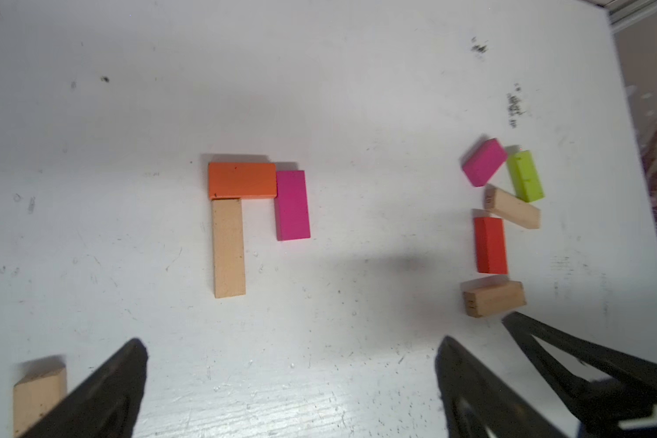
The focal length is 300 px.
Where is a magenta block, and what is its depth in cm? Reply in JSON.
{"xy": [292, 204], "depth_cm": 27.0}
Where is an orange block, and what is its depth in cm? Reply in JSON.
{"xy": [242, 180], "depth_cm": 25.9}
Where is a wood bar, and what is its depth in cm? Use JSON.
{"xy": [229, 248], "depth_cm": 24.6}
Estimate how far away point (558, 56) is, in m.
0.469
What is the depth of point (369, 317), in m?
0.290
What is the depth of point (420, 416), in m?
0.289
